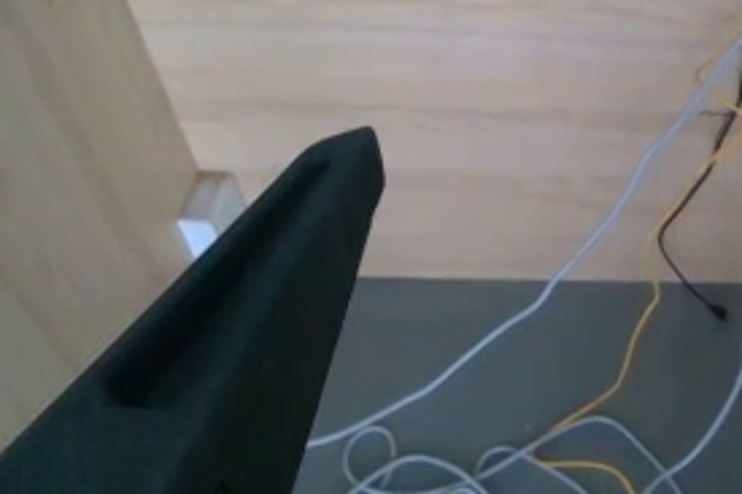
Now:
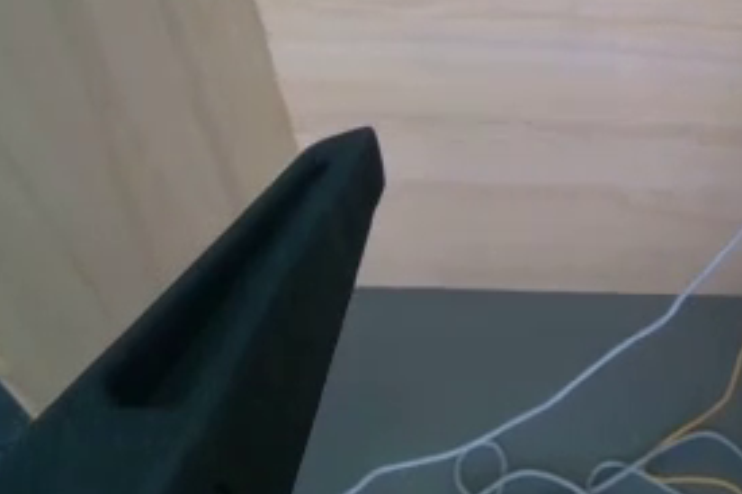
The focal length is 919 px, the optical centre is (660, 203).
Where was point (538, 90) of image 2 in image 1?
[415, 75]
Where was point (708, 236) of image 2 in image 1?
[605, 221]
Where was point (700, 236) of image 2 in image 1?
[597, 221]
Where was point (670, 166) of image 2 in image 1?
[558, 150]
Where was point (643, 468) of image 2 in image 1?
[532, 453]
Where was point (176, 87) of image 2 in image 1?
[14, 70]
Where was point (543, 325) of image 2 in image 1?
[445, 311]
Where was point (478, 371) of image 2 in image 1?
[376, 356]
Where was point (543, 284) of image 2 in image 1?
[448, 271]
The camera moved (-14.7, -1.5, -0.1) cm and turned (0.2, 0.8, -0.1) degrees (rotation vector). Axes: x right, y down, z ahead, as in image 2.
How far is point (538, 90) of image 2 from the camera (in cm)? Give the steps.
Match in image 1: (415, 75)
Lens distortion: small
Without the rotation = (415, 75) rotated by (-0.2, -0.8, 0.1) degrees = (402, 77)
Shift in x = 402 − 538 = -136 px
Pixels from centre = 402 − 660 = -258 px
Depth = (focal length × move right − pixels from centre × move ahead) / shift = (919 × (-14.7) − (-258) × (-0.1)) / (-136) = (-13509.3 − 25.8) / (-136) = -13535.1 / (-136) = 99.5 cm
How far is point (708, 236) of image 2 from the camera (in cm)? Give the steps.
Match in image 1: (605, 221)
Lens distortion: small
Without the rotation = (605, 221) rotated by (-0.2, -0.8, 0.1) degrees = (592, 224)
Shift in x = 592 − 708 = -116 px
Pixels from centre = 592 − 660 = -68 px
Depth = (focal length × move right − pixels from centre × move ahead) / shift = (919 × (-14.7) − (-68) × (-0.1)) / (-116) = (-13509.3 − 6.8) / (-116) = -13516.1 / (-116) = 116.5 cm
